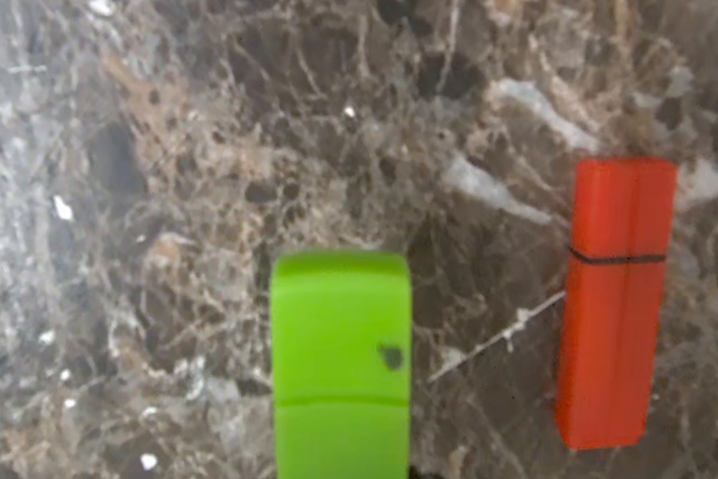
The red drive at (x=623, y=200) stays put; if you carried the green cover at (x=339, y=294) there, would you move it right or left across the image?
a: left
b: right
b
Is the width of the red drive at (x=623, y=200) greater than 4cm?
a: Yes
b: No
b
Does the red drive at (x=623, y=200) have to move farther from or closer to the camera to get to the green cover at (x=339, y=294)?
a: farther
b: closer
b
